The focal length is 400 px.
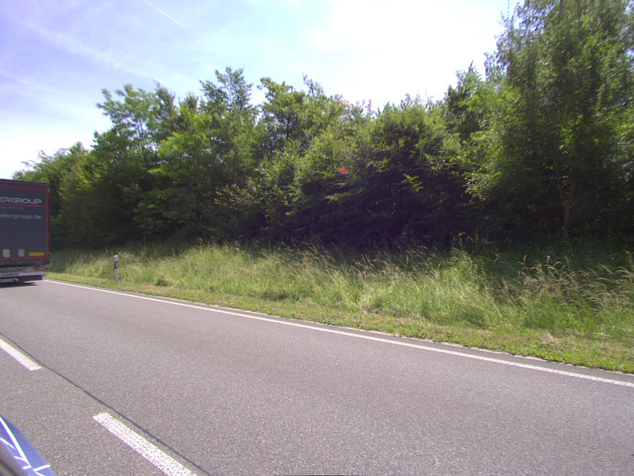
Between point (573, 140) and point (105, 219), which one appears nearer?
point (573, 140)

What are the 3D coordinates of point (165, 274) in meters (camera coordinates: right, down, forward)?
(-6.77, 1.57, 17.77)

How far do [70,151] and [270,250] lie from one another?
38.0 metres

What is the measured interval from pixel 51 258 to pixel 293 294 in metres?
9.61

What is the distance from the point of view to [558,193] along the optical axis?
39.8 feet

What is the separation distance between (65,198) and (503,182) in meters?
15.3

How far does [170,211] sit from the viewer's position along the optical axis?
27.7 metres

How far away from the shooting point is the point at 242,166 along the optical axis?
85.0 feet

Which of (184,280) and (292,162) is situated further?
(292,162)

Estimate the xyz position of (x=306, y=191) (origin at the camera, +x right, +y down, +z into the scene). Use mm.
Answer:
(-470, -2141, 18729)

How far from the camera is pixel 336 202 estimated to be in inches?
583

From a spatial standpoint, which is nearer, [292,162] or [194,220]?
[292,162]

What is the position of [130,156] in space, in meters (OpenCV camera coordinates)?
(-15.88, -6.73, 34.03)

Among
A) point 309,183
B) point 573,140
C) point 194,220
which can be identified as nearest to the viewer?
point 573,140

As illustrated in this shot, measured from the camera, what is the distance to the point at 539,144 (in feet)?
35.4

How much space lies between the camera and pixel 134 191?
30644 mm

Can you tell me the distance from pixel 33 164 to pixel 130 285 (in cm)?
4080

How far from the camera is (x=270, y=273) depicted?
1240 cm

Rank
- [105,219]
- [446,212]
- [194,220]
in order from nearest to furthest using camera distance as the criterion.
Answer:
[446,212]
[194,220]
[105,219]

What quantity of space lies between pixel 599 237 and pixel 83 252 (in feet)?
119

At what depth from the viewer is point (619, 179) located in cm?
1028

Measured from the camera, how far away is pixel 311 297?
10890 millimetres

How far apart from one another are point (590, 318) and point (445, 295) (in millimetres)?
2776
